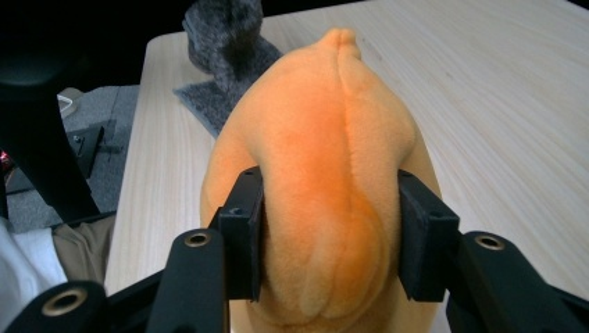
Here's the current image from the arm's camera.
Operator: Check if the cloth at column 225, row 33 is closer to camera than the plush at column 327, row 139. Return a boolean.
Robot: false
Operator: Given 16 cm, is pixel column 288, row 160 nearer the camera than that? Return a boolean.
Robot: true
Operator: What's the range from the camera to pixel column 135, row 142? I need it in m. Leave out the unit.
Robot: 0.294
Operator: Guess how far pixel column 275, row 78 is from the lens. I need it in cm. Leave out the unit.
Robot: 9.6
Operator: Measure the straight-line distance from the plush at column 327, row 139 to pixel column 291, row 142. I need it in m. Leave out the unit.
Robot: 0.010
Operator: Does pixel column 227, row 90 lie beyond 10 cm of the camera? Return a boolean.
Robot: true
